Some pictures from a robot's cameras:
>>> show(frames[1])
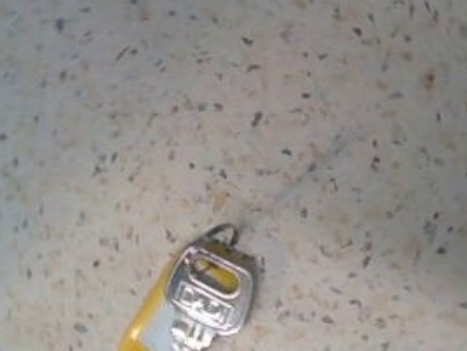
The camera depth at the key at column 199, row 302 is 188 millimetres.
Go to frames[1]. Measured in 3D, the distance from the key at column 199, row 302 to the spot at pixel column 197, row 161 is 39 millimetres.
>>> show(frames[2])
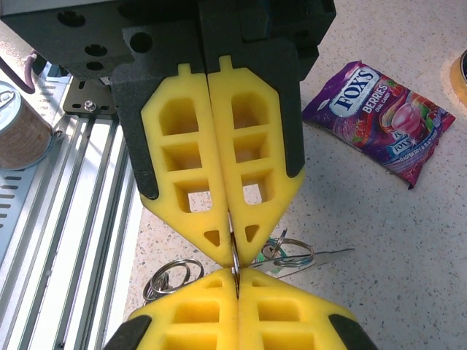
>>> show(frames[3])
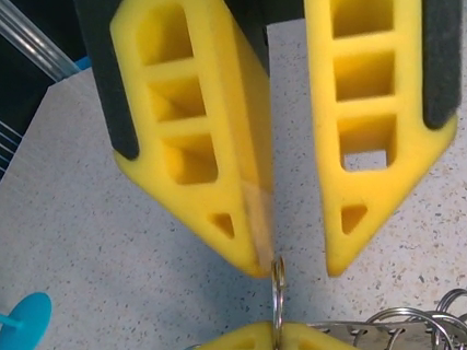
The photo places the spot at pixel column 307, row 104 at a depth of 418 millimetres.
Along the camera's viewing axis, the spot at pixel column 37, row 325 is 442 millimetres out.
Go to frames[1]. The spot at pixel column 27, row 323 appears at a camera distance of 214 millimetres.
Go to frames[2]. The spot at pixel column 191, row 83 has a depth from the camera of 80 millimetres.
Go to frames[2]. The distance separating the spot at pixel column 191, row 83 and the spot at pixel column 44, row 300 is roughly 291 millimetres.
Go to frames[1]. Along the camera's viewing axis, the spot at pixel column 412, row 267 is 169 millimetres out.
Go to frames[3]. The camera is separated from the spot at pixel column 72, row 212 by 535 millimetres.
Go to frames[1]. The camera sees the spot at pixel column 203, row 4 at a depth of 197 millimetres.
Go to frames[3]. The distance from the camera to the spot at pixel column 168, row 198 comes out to 87 millimetres.
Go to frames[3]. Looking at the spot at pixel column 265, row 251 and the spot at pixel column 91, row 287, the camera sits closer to the spot at pixel column 265, row 251.
